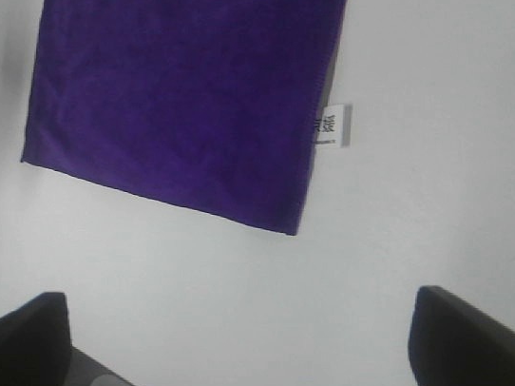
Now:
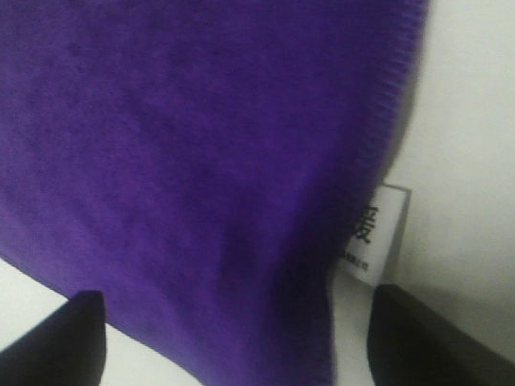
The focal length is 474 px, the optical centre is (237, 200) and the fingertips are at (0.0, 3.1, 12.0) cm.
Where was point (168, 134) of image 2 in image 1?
[228, 101]
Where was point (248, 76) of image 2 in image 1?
[267, 66]
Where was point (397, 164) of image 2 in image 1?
[340, 94]
